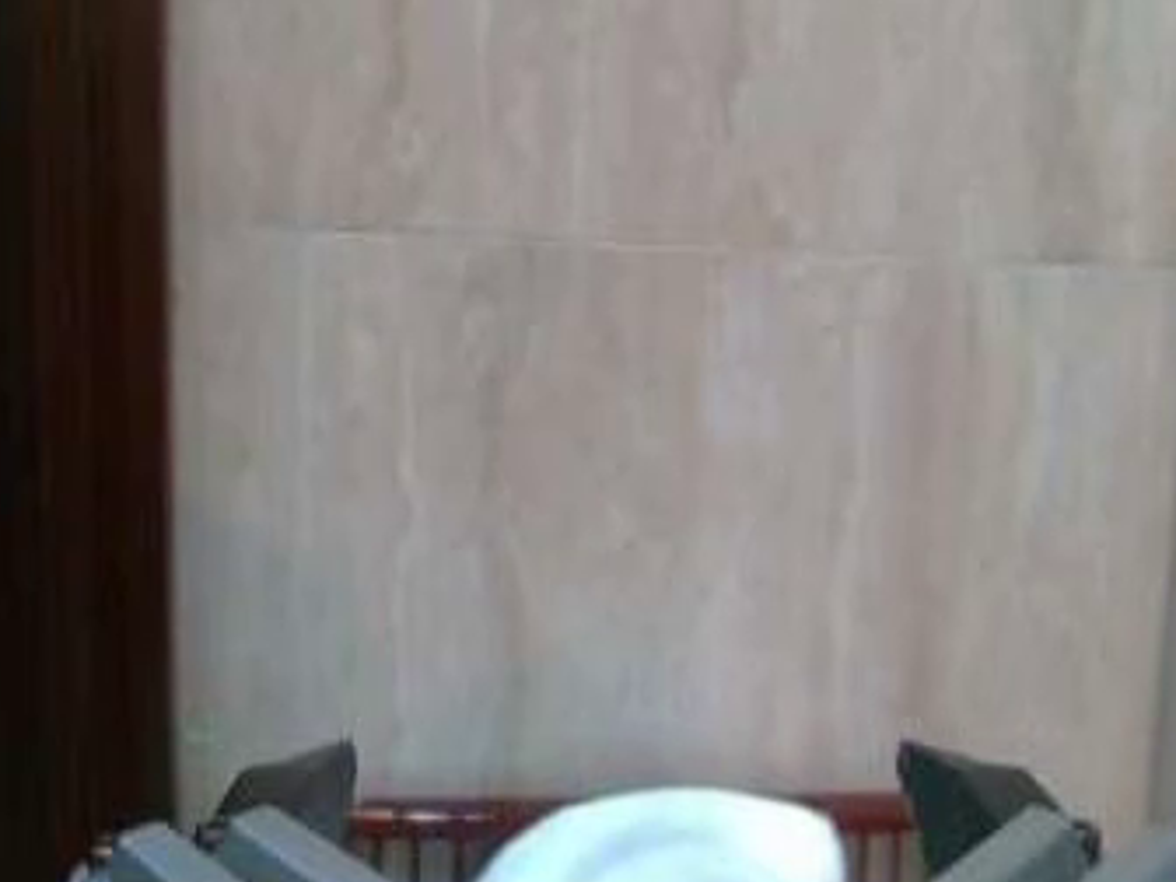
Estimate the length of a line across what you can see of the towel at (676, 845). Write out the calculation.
Physical size ≈ 15.3 cm
Edge pixels: (502, 845), (841, 845)
Size in pixels = 841 - 502 = 339 px
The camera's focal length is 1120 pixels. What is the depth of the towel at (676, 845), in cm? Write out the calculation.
Distance from the camera = focal length · physical size / size in pixels = 1120 · 15.3 / 339 = 50.5 cm
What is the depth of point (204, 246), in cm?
48.7
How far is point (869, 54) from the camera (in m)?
0.52
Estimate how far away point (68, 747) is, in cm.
48.0
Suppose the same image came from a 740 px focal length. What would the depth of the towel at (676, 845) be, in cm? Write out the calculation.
Distance from the camera = focal length · physical size / size in pixels = 740 · 15.3 / 339 = 33.4 cm
